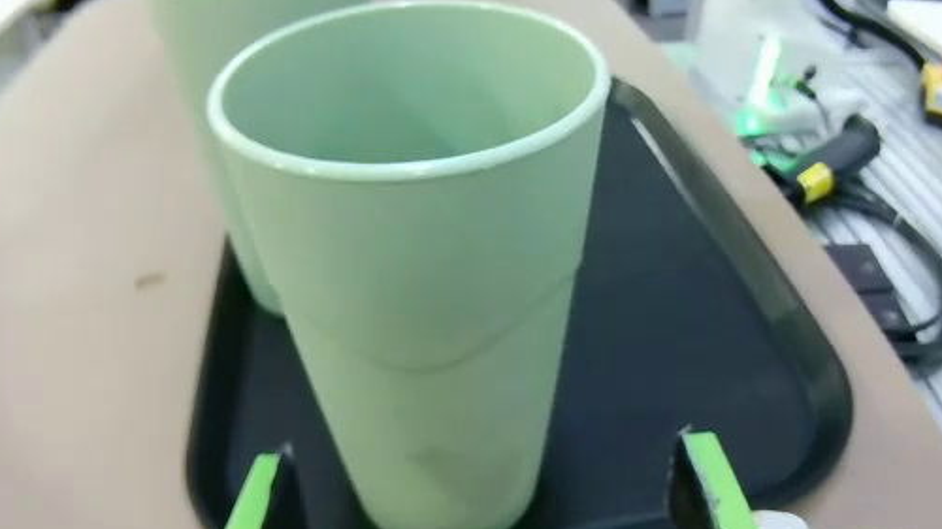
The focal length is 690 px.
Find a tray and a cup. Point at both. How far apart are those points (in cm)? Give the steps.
Tray: pixel (692, 332), depth ≈ 28.4 cm
Cup: pixel (411, 140), depth ≈ 19.5 cm
Difference in the image plane ≈ 13.8 cm
Depth difference = 28.4 - 19.5 = 8.9 cm
Straight-line distance = √(difference in the image plane² + depth difference²) = √(13.8² + 8.9²) = 16.4 cm
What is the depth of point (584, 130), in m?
0.126
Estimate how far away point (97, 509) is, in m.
0.233
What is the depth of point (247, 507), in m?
0.116
